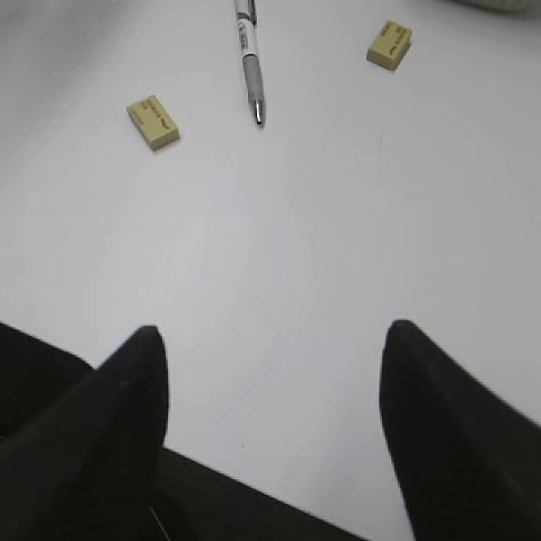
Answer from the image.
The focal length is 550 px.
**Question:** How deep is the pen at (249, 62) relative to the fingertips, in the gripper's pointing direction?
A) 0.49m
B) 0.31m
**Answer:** B)

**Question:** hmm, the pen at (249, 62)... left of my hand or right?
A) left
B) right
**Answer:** A)

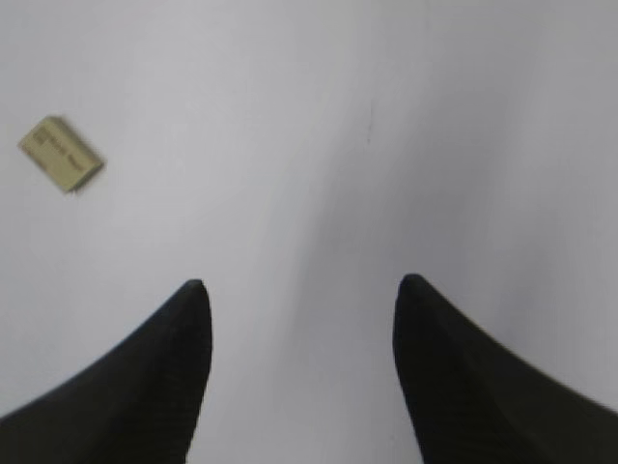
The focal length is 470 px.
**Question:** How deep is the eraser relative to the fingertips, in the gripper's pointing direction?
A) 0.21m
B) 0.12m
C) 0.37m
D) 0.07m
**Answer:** B)

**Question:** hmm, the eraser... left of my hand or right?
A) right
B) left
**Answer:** B)

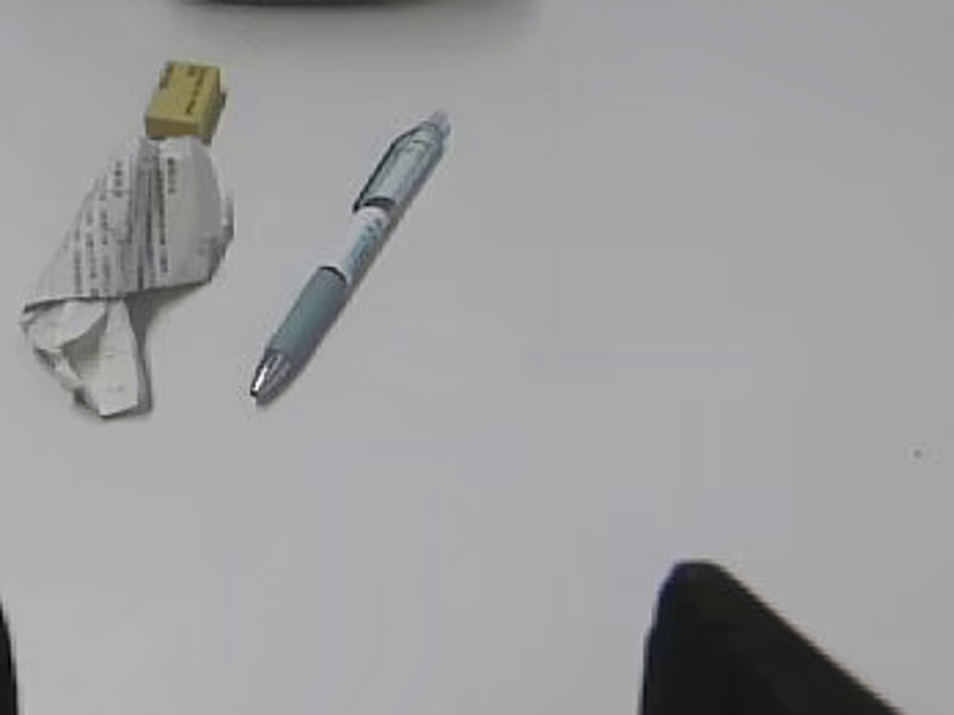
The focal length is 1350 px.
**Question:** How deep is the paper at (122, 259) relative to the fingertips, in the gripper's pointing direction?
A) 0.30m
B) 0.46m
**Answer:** A)

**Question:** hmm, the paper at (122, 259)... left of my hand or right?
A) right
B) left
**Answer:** B)

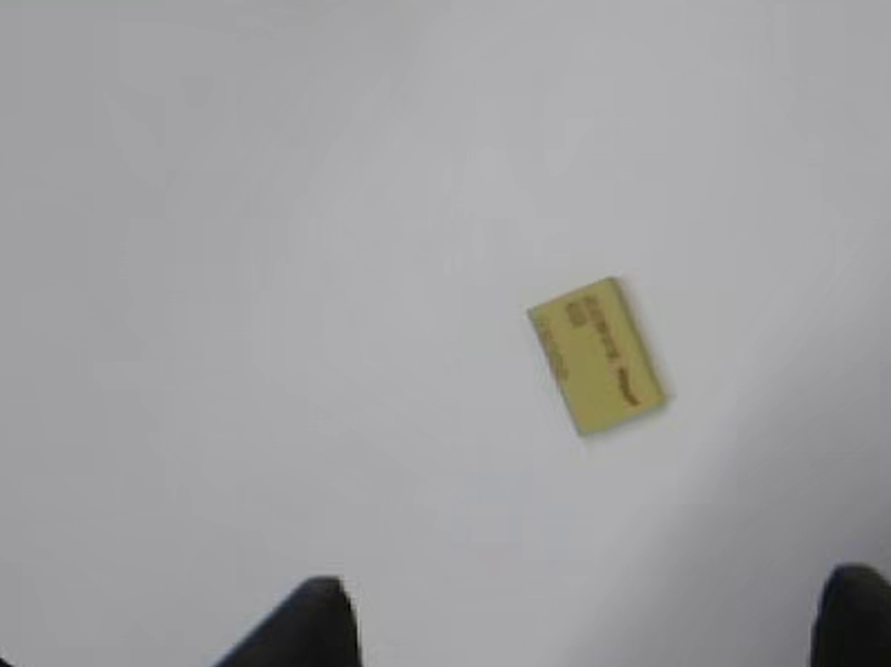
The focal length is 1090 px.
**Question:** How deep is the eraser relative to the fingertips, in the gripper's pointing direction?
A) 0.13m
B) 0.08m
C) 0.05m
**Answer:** A)

